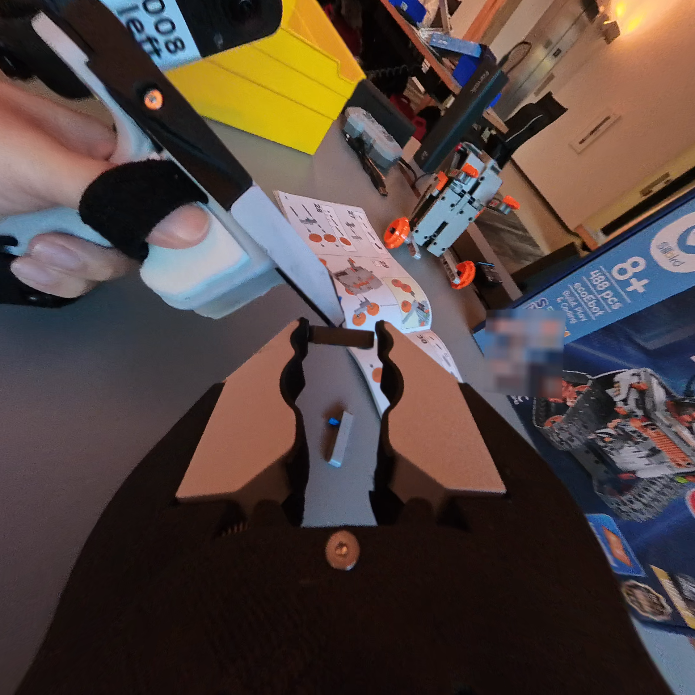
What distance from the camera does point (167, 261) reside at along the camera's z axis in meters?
0.115

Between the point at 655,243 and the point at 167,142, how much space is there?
347mm

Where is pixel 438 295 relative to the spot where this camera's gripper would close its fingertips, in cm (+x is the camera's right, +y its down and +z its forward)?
(11.9, -5.4, 22.6)

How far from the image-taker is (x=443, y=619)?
4.3cm

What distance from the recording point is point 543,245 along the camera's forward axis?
4122 millimetres

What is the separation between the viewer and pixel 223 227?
4.56 inches

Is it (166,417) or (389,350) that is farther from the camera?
(166,417)

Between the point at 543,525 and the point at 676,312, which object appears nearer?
the point at 543,525

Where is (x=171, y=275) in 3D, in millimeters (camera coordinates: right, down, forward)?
(-69, -28, 115)

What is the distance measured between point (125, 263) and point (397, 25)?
2889 mm

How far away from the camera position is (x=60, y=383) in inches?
5.51

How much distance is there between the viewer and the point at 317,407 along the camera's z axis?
0.678 ft

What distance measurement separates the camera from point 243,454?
0.233 feet

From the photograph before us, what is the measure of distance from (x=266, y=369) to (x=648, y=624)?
16.65 inches

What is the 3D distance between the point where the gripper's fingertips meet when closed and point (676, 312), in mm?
279

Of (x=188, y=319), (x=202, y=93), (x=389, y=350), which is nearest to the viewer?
(x=389, y=350)

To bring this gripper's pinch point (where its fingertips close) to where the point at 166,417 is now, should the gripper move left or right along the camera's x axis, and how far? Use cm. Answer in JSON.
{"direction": "left", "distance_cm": 9.5}

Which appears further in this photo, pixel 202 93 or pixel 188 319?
pixel 202 93

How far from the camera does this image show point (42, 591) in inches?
4.26

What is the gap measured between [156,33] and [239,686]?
225 mm

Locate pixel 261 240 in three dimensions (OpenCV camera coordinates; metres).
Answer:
(-0.033, -0.042, 0.113)

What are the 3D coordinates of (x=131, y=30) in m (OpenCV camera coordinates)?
(-0.097, -0.142, 0.131)

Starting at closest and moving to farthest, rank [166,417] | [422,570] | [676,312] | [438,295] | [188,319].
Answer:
1. [422,570]
2. [166,417]
3. [188,319]
4. [676,312]
5. [438,295]

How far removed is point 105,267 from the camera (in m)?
0.131

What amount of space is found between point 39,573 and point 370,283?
26.9cm

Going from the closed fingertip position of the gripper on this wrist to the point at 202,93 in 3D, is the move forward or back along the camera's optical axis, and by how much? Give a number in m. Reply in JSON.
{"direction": "forward", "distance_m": 0.128}

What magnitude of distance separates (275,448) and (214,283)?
0.259 ft
